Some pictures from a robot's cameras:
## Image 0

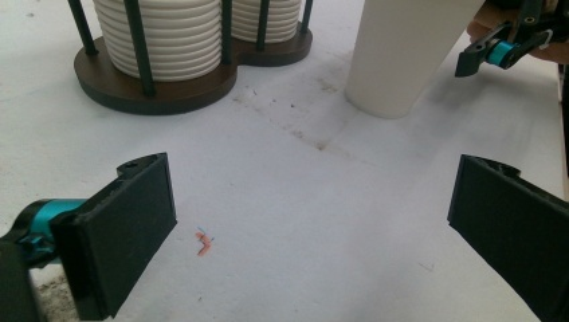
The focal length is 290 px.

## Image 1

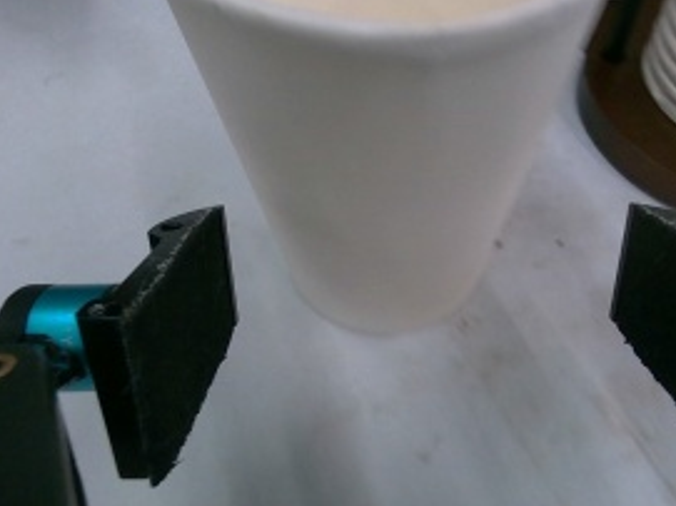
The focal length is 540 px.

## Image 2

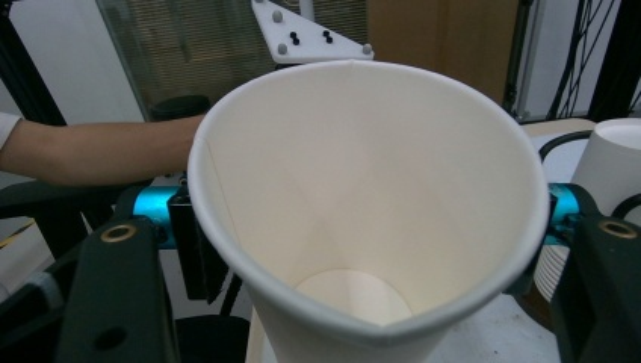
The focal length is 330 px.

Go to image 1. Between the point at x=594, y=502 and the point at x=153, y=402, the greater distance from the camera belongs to the point at x=594, y=502.
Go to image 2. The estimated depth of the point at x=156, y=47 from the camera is 231.8 cm.
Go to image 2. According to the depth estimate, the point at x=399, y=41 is 184.6 cm from the camera.
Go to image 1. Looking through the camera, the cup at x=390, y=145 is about 7.7 cm away.
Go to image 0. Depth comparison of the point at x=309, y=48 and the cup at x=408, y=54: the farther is the point at x=309, y=48.
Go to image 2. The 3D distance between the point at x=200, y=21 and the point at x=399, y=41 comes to 138.1 cm.
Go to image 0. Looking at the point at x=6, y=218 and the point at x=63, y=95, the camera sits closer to the point at x=6, y=218.
